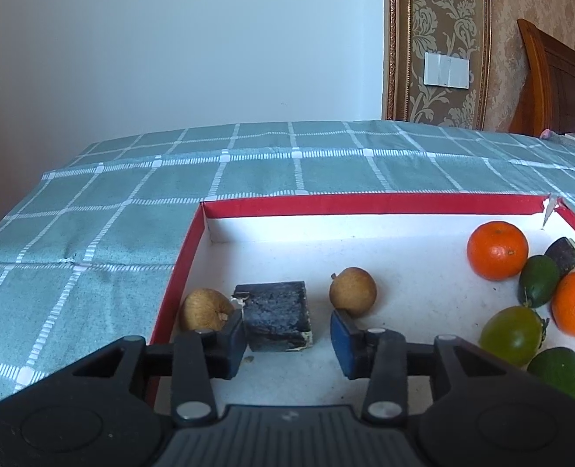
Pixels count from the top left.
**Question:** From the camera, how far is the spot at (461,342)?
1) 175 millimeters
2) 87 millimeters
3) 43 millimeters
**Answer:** 2)

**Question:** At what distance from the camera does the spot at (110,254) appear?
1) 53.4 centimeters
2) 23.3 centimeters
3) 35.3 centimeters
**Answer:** 2)

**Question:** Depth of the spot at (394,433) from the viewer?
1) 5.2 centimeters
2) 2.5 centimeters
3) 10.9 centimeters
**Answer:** 1)

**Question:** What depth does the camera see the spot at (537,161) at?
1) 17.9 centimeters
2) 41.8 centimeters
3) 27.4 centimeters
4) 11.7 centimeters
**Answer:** 2)

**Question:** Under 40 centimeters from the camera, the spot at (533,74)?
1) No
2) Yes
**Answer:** 1)

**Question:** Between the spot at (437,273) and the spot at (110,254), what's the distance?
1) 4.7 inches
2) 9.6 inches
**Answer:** 2)

